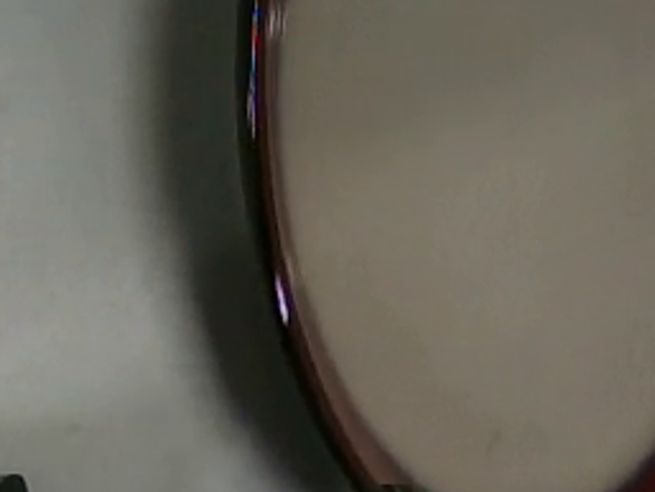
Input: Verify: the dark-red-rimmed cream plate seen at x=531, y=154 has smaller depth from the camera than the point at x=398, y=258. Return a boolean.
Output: false
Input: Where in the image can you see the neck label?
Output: no neck label in view
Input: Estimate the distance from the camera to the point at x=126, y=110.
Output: roughly 159 millimetres
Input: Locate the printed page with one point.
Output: can't see any printed page
